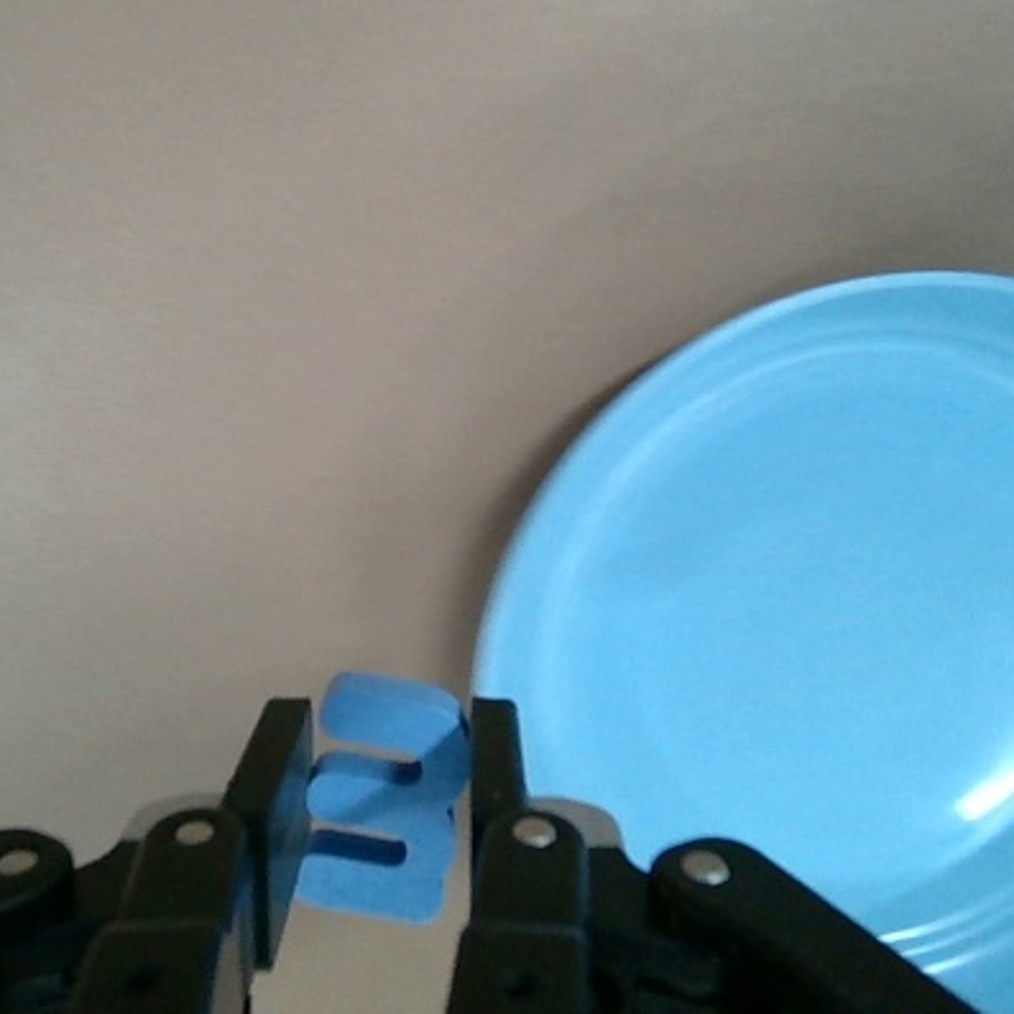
The true length of the blue letter, not its pixel size, is 3.7 centimetres.
Side to side, the width of the blue letter is about 2.2 centimetres.
Weighing the blue letter against the blue plate for camera distance, the nearer is the blue letter.
